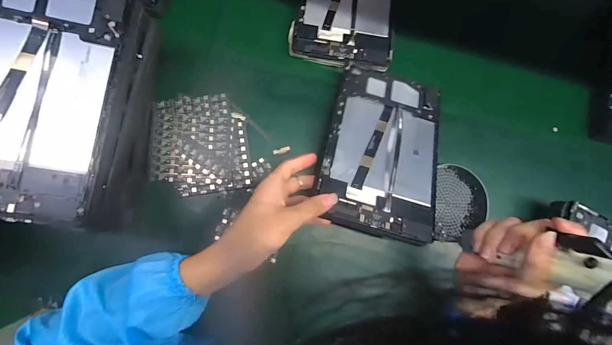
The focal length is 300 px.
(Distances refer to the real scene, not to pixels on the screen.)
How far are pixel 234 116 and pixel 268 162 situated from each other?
0.085 meters

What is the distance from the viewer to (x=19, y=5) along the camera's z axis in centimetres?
29.3

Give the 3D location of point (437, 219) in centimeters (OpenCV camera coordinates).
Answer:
(19.8, 7.0, 44.5)

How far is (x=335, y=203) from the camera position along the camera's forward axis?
34.3cm

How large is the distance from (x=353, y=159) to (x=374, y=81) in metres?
0.137

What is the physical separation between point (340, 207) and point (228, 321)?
1.004ft

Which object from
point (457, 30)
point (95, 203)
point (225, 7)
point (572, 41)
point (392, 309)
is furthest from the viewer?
point (457, 30)

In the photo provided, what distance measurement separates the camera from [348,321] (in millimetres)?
534

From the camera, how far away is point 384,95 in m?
0.436

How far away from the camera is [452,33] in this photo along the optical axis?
1.023 m

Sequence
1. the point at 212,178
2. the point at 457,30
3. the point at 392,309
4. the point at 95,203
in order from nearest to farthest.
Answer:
1. the point at 95,203
2. the point at 212,178
3. the point at 392,309
4. the point at 457,30

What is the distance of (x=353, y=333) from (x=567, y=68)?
0.791m

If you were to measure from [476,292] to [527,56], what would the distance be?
794 millimetres

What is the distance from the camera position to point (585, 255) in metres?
0.253

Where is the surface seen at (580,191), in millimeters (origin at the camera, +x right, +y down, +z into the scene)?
(546, 37, 591)

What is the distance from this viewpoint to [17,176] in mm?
279

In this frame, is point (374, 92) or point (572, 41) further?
point (572, 41)

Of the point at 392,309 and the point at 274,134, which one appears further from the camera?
the point at 392,309

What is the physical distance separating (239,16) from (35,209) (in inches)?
14.72

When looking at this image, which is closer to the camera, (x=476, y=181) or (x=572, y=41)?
(x=476, y=181)

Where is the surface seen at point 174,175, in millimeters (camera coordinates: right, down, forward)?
(-185, 4, 416)

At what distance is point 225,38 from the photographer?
18.26 inches

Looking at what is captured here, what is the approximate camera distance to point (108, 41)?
304 mm
